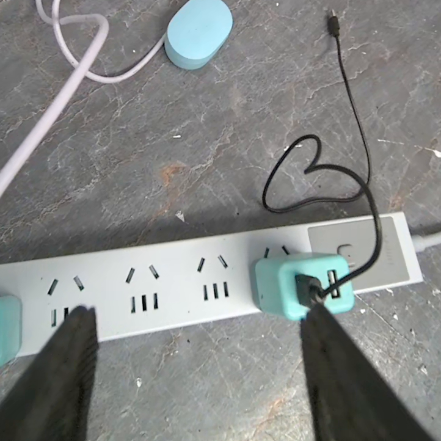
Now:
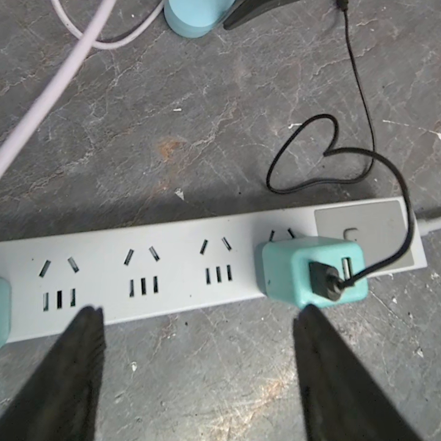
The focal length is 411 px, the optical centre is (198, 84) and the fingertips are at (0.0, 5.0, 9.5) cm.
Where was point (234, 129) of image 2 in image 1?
[232, 153]
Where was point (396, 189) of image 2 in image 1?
[393, 206]
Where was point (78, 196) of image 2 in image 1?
[85, 220]
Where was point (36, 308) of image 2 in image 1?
[44, 324]
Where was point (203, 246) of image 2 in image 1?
[200, 264]
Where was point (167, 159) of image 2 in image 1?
[168, 183]
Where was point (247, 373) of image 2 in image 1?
[248, 390]
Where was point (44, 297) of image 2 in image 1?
[52, 314]
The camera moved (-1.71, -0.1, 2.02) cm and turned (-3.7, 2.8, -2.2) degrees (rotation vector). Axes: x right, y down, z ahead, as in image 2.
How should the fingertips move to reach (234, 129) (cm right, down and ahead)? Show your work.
Match in image 1: (232, 153)
Lens distortion: small
Without the rotation = (232, 153) rotated by (3.7, -2.8, 2.2) degrees = (209, 127)
Parallax in x = 209 − 234 = -25 px
Pixels from centre = 209 − 198 = 11 px
Depth = (focal length × move right − pixels from centre × move ahead) / parallax = (411 × (-1.71) − 11 × 2.02) / (-25) = (-702.81 − 22.22) / (-25) = -725.03 / (-25) = 29.0 cm
Right of the camera ≈ 2.6 cm
Down from the camera ≈ 2.9 cm
From the fingertips = (right, down, depth) − fingertips = (2.6, 2.9, 29.0) − (0.0, 5.0, 9.5) = (2.6, -2.1, 19.5) cm
Between the fingers? no
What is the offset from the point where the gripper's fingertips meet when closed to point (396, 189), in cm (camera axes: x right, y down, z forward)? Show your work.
Match in image 1: (393, 206)
Lens distortion: small
Without the rotation = (393, 206) rotated by (3.7, -2.8, 2.2) degrees = (362, 182)
Parallax in x = 362 − 396 = -34 px
Pixels from centre = 362 − 198 = 164 px
Depth = (focal length × move right − pixels from centre × move ahead) / parallax = (411 × (-1.71) − 164 × 2.02) / (-34) = (-702.81 − 331.28) / (-34) = -1034.09 / (-34) = 30.4 cm
Right of the camera ≈ 14.6 cm
Down from the camera ≈ 7.2 cm
From the fingertips = (right, down, depth) − fingertips = (14.6, 7.2, 30.4) − (0.0, 5.0, 9.5) = (14.6, 2.2, 20.9) cm
Between the fingers? no
